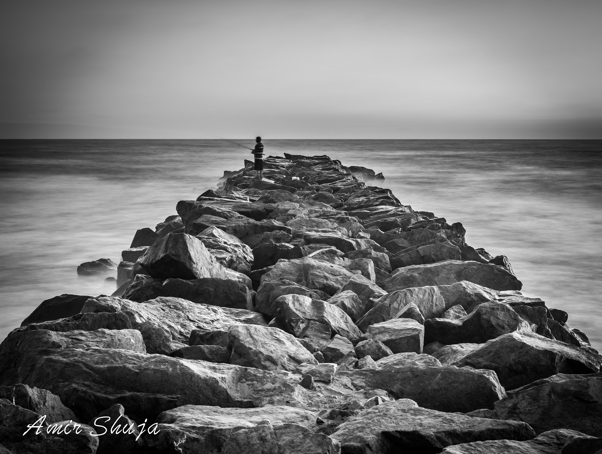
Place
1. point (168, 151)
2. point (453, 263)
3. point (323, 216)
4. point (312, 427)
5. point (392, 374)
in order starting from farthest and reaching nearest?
point (168, 151) > point (323, 216) > point (453, 263) > point (392, 374) > point (312, 427)

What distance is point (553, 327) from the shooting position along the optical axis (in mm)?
3795

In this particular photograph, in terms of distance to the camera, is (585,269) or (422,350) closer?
(422,350)

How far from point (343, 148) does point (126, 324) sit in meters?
57.2

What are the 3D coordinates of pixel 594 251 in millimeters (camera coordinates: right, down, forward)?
(4996, 425, 8578)

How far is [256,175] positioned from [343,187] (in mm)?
2100

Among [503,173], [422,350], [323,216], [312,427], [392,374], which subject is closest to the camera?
[312,427]

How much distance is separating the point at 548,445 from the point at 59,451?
175 cm

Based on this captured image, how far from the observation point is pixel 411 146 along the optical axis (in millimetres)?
70312

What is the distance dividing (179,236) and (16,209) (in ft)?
38.3

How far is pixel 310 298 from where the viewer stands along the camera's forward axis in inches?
142

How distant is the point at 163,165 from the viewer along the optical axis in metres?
28.8

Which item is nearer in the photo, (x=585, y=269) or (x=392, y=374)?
(x=392, y=374)

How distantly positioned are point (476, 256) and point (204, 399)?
14.9 ft

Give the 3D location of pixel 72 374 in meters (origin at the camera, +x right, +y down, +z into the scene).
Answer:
(-1.00, 0.64, 2.20)

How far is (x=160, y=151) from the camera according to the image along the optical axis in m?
49.2

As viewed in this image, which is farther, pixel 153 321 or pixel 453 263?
pixel 453 263

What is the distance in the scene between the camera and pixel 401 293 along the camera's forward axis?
374 centimetres

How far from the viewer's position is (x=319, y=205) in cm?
814

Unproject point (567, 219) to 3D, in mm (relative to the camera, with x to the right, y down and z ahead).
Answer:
(6331, -181, 11961)

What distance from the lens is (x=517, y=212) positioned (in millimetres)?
12977

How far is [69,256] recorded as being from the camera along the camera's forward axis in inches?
328

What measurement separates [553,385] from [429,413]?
27.9 inches
